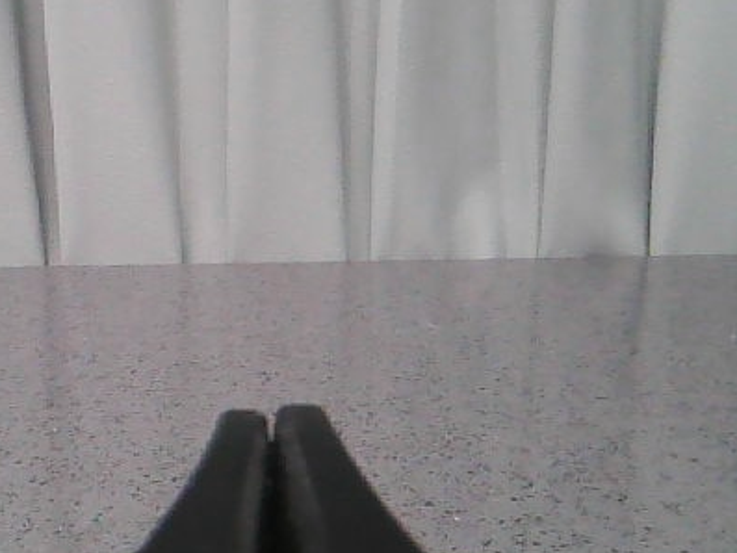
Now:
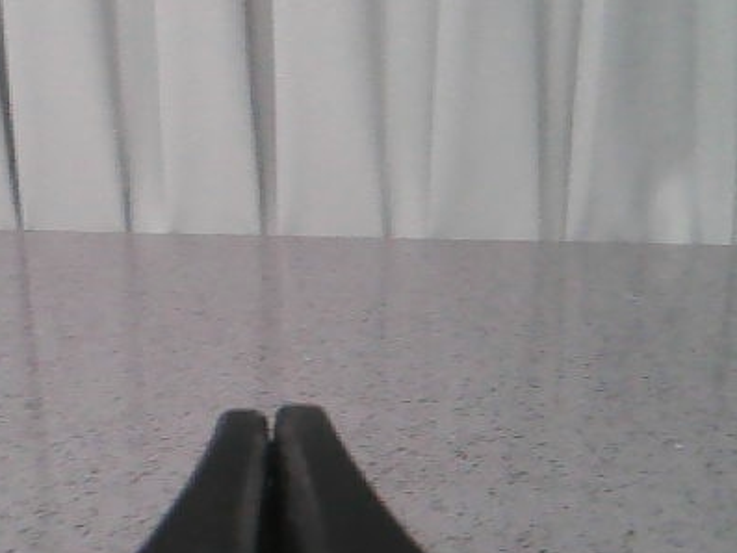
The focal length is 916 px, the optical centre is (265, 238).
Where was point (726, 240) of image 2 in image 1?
[531, 253]
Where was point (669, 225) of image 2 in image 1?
[474, 240]
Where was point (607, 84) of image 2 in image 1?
[407, 94]
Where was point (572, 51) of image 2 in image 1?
[370, 59]
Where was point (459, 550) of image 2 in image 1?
out of view
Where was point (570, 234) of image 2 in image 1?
[376, 253]
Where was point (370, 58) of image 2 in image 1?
[156, 67]
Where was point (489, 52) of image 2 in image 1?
[283, 61]
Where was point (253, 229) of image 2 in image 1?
[33, 259]
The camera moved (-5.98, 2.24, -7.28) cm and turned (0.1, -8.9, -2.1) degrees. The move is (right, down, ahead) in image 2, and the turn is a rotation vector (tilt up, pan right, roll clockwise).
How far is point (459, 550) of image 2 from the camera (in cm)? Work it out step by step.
Match in image 1: out of view, so can't triangulate
Depth ≈ 35.9 cm
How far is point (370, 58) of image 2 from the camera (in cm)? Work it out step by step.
Match in image 1: (156, 67)
Lens distortion: small
With the camera's turn undone = (156, 67) rotated by (-0.1, 8.9, 2.1) degrees = (305, 68)
Disparity in x = 305 - 370 = -65 px
Pixels from centre = 305 - 265 = 40 px
Depth = (focal length * move right - pixels from centre * move ahead) / disparity = (916 * (-5.98) - 40 * (-7.28)) / (-65) = (-5477.68 - (-291.2)) / (-65) = -5186.48 / (-65) = 79.8 cm
